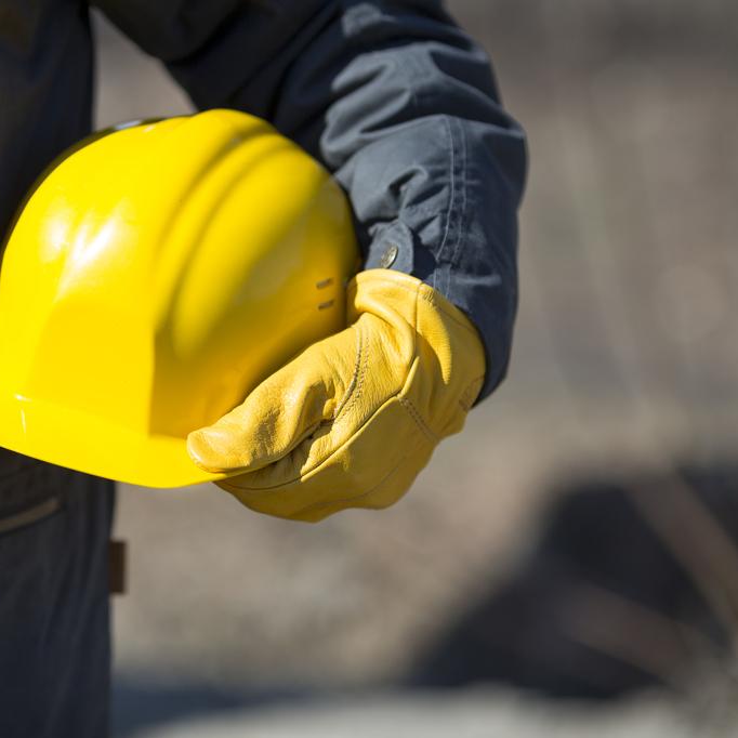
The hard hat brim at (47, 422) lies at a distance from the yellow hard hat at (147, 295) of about 9.4 cm.
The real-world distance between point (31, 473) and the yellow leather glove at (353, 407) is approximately 22.3 cm.
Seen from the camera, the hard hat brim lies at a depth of 102.8 cm.
